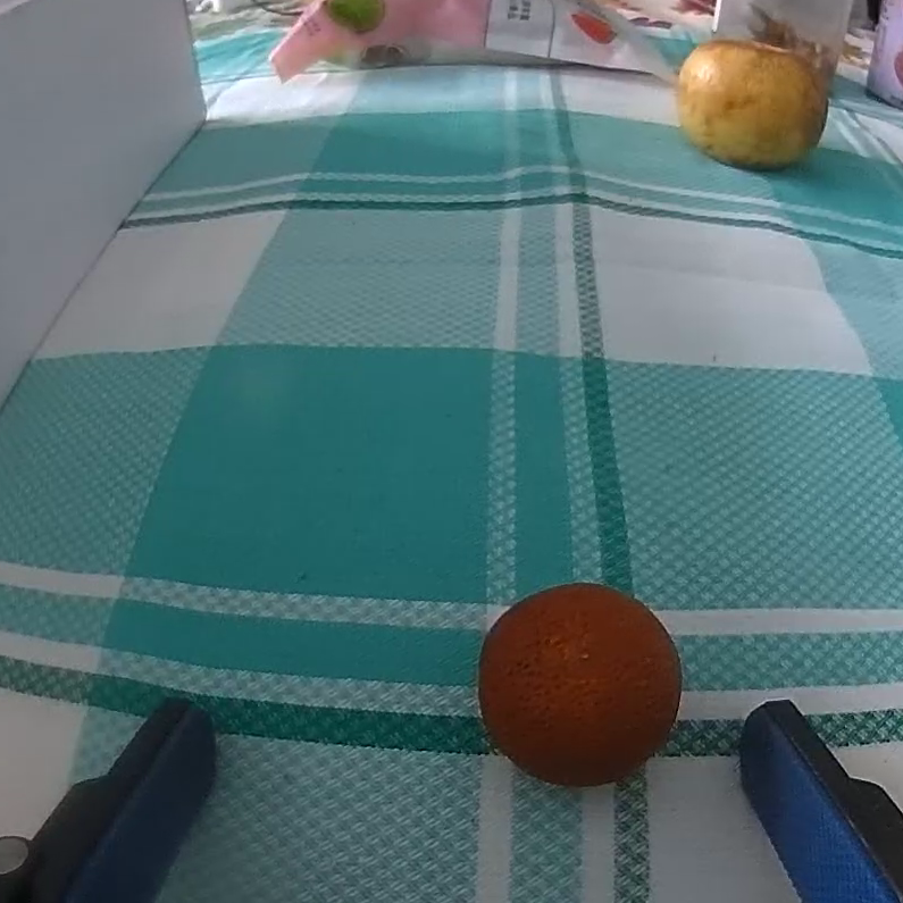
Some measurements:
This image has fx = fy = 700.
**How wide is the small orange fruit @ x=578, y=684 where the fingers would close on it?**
about 3.1 cm

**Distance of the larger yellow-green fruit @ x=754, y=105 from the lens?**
about 22.1 cm

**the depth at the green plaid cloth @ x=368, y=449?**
about 15.3 cm

